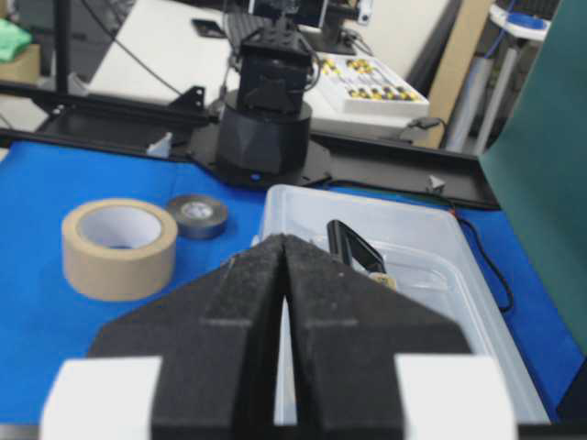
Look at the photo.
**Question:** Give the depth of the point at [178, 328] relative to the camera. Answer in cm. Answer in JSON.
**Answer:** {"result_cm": 8.9}

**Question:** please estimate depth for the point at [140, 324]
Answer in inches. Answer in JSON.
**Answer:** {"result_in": 3.7}

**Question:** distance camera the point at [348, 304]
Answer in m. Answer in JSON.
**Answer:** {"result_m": 0.099}

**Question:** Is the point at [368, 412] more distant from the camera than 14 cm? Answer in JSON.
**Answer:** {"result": false}

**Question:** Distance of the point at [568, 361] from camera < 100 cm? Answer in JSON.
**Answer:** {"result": true}

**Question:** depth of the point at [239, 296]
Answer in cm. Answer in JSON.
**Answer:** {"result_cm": 10.5}

